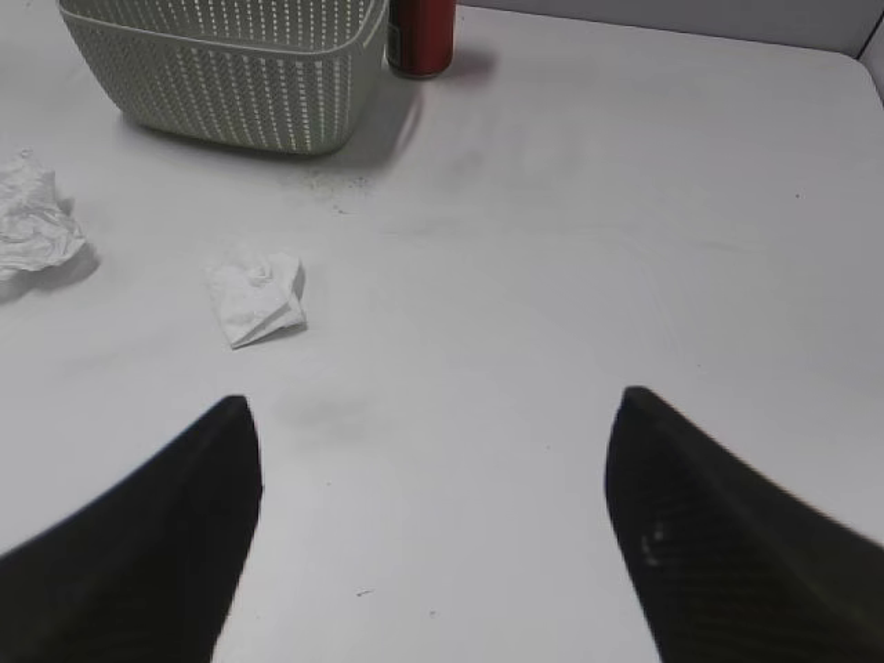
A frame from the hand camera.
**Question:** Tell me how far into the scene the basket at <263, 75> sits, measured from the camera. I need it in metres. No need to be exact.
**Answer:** 0.41

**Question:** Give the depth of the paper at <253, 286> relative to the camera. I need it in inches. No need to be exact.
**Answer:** 16

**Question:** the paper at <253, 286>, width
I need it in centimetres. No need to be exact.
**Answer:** 5

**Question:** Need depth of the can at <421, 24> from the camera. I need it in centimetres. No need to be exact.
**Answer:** 49

